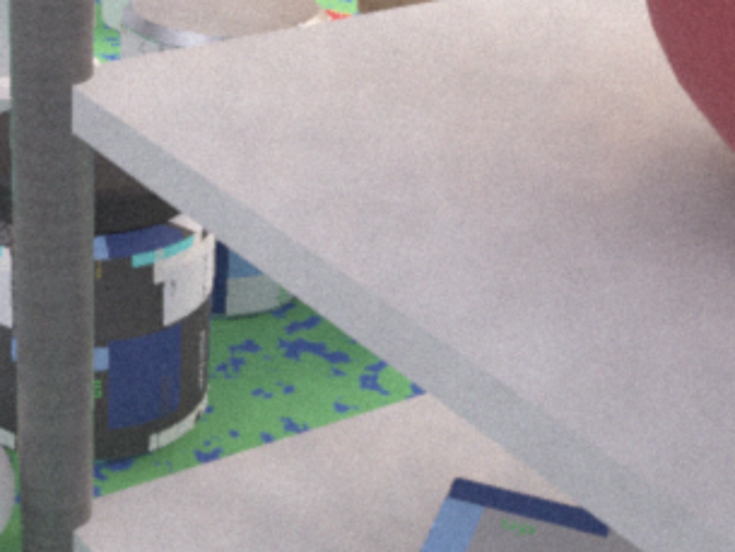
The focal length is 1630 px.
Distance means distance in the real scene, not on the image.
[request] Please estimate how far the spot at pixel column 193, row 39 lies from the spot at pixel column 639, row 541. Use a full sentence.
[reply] The direct distance between the spot at pixel column 193, row 39 and the spot at pixel column 639, row 541 works out to 0.321 m.
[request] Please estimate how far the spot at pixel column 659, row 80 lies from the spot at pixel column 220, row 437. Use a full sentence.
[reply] The direct distance between the spot at pixel column 659, row 80 and the spot at pixel column 220, row 437 works out to 0.189 m.
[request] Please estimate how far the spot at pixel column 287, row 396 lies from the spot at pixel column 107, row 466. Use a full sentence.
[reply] The direct distance between the spot at pixel column 287, row 396 and the spot at pixel column 107, row 466 works out to 0.075 m.
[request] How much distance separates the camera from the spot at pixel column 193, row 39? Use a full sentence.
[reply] The camera is separated from the spot at pixel column 193, row 39 by 0.547 m.
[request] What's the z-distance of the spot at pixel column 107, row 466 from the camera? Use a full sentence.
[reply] The distance from the camera to the spot at pixel column 107, row 466 is 0.509 m.
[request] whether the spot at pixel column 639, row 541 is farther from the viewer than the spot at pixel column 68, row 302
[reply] no
